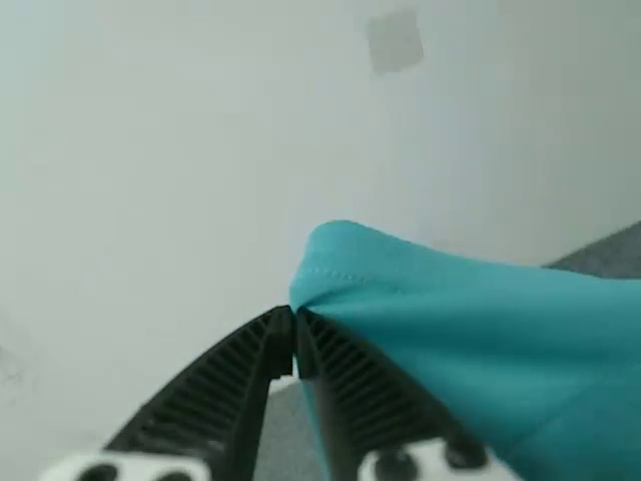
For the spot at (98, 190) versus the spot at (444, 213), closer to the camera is the spot at (98, 190).
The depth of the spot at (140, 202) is 48 centimeters.
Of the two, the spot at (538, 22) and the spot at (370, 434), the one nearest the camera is the spot at (370, 434).
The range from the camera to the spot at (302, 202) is 52 centimeters.
